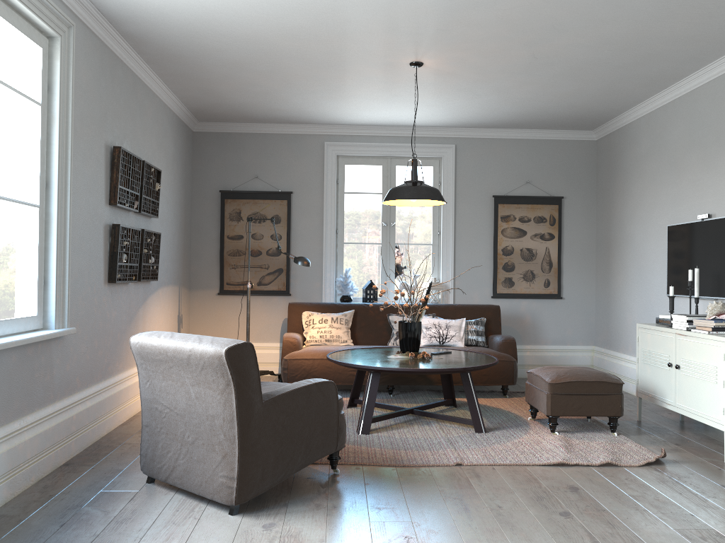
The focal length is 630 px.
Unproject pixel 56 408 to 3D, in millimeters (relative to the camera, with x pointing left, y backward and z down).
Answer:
(1732, -3551, 798)

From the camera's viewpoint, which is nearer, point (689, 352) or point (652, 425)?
point (689, 352)

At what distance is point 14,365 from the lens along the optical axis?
3.12 meters

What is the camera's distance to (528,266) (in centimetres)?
693

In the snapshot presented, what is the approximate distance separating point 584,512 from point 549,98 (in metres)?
3.91

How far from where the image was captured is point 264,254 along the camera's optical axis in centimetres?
681

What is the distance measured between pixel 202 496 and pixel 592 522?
72.8 inches

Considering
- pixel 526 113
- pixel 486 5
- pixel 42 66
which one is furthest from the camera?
pixel 526 113

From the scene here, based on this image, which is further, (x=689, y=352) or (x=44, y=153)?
(x=689, y=352)

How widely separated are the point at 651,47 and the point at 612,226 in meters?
2.51

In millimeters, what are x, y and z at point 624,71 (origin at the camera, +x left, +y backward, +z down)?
(-2066, -4946, -1543)

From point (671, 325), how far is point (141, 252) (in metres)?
4.05

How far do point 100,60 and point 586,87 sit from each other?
152 inches

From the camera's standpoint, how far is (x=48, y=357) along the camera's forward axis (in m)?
3.49

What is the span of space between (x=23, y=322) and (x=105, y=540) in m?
1.31

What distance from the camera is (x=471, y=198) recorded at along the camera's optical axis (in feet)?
22.8

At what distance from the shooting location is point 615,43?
4354 mm

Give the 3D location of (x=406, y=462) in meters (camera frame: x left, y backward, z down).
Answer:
(-0.26, -3.67, 1.14)

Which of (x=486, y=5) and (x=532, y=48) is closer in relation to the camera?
(x=486, y=5)

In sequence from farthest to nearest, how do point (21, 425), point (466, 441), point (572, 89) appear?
1. point (572, 89)
2. point (466, 441)
3. point (21, 425)

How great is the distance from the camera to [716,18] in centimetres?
392

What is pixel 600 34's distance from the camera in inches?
166

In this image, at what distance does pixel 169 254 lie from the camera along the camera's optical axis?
5.96 meters
